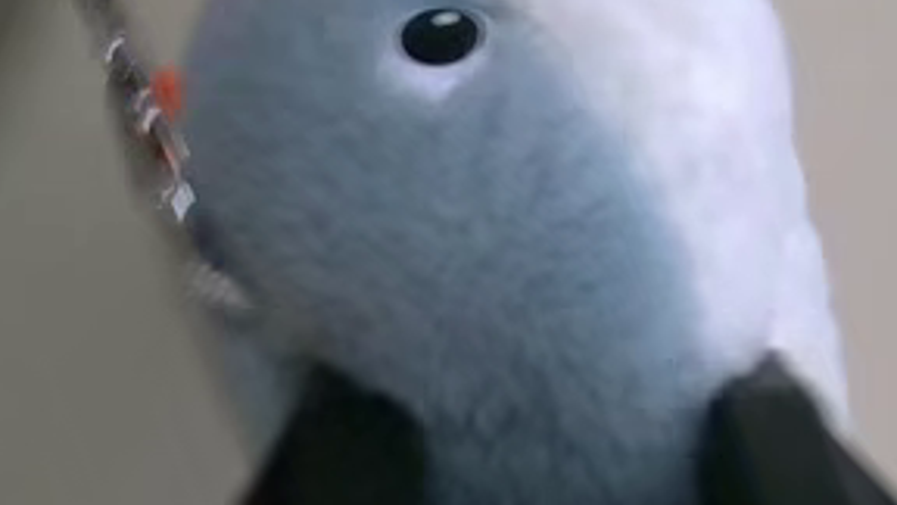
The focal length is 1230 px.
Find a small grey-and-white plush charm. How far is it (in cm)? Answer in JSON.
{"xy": [503, 244], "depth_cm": 8.1}
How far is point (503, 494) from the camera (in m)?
0.08
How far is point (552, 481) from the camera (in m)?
0.08
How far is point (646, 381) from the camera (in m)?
0.08
